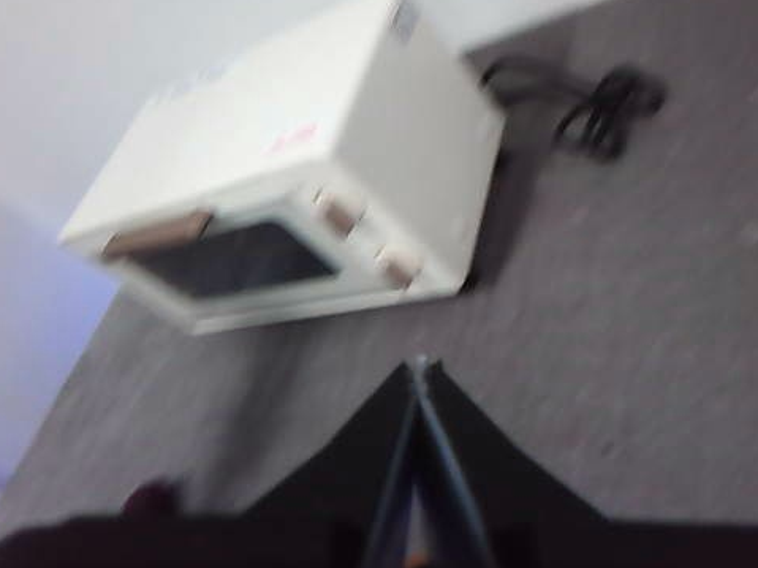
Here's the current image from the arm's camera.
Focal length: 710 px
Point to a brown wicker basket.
The camera can't see the brown wicker basket from here.
how far is the oven at (303, 165) off the gripper centerline, left or right? A rough figure will do.
For the oven at (303, 165): 82mm left.
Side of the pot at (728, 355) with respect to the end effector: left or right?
No pot in view, so I can't say.
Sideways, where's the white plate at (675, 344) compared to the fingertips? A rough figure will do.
I'd need a view that shows the white plate, and this one doesn't.
